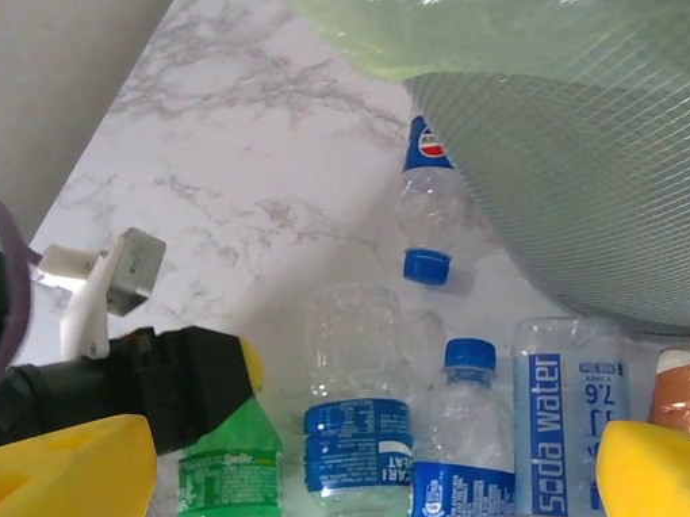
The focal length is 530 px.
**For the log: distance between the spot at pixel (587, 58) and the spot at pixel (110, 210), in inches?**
21.8

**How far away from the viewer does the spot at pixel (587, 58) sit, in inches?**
3.6

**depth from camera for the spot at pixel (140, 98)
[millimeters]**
628

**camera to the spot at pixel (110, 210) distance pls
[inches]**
22.2

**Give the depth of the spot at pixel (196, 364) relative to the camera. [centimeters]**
29.9

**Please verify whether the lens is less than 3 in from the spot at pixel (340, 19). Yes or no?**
No

